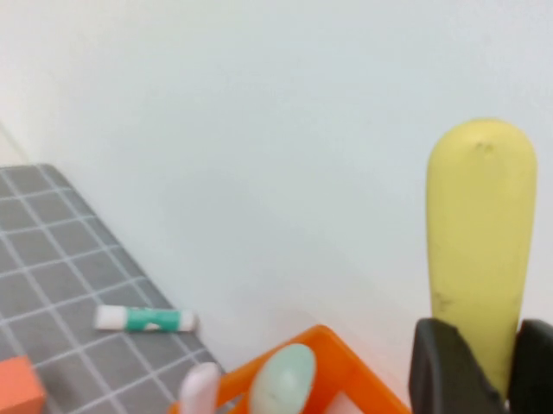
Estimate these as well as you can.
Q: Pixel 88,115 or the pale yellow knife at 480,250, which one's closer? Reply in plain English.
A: It's the pale yellow knife at 480,250.
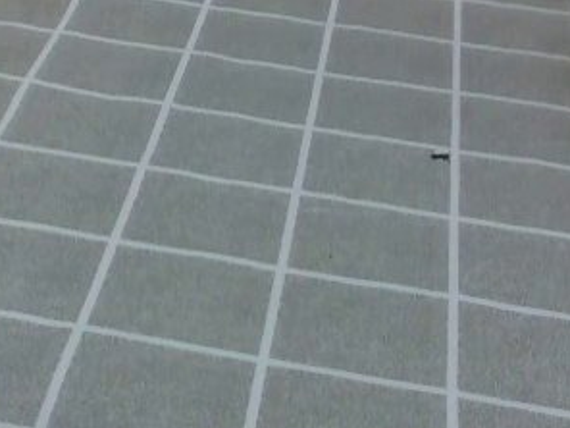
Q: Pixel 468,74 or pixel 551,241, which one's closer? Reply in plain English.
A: It's pixel 551,241.
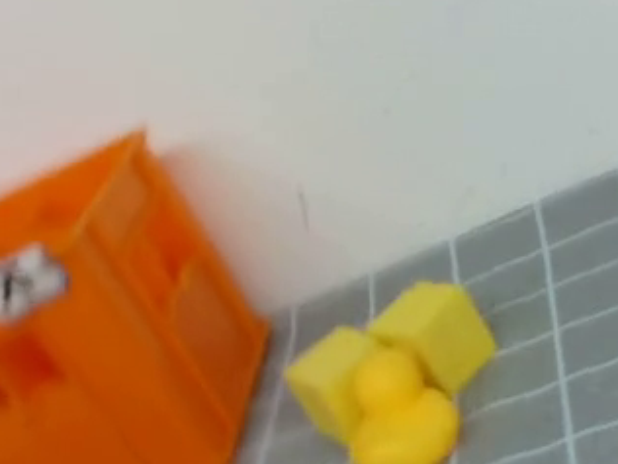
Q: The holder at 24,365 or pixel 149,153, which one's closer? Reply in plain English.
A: It's the holder at 24,365.
